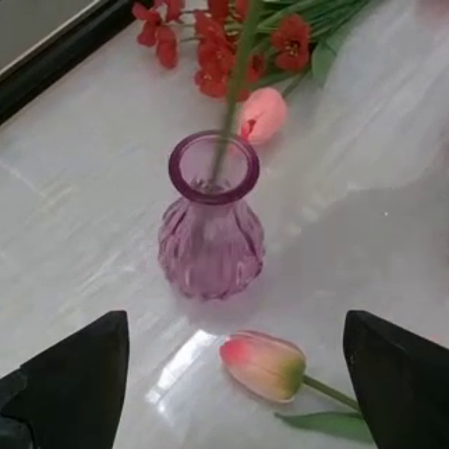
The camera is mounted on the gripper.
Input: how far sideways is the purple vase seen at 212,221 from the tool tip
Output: 0.3 centimeters left
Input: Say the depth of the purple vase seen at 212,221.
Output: 20.4 centimeters
